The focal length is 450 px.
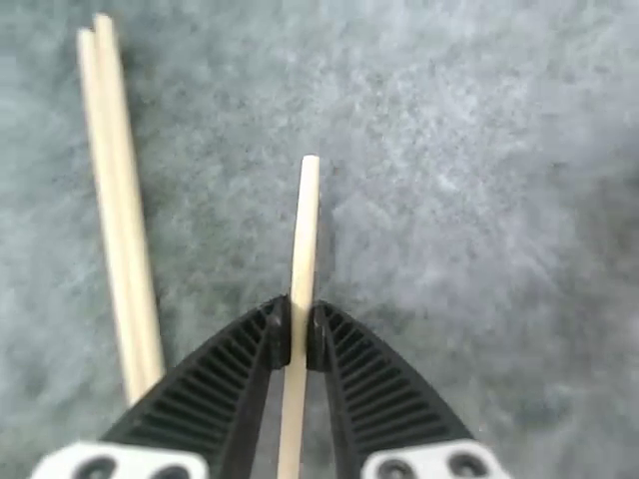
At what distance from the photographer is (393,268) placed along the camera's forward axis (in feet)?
0.446

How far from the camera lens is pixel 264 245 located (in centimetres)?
13.8

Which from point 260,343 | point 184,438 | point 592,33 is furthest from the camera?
point 592,33

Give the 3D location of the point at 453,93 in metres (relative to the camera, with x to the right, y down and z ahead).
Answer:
(0.037, -0.044, 0.134)

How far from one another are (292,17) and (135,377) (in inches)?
4.61

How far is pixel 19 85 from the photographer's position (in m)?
0.140

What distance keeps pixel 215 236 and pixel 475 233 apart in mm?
79

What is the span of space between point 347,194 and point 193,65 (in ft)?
0.200

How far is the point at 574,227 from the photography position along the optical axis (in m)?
0.134

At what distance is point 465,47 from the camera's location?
0.133 m

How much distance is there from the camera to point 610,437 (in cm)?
13.5

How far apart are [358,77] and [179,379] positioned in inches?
3.81

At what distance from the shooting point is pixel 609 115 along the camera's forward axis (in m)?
0.132

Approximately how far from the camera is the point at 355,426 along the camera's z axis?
85 millimetres

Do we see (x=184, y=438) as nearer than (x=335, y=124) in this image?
Yes

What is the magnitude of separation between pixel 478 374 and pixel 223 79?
11.8 cm

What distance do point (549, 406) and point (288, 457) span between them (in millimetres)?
80

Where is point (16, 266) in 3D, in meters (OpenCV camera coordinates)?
(-0.099, 0.008, 0.143)

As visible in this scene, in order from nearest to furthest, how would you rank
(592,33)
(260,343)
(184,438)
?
1. (184,438)
2. (260,343)
3. (592,33)

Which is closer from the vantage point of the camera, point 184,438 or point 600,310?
point 184,438

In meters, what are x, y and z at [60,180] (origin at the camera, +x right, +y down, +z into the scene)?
(-0.084, -0.019, 0.140)

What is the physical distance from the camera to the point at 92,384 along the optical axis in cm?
14.2

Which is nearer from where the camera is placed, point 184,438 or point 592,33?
point 184,438
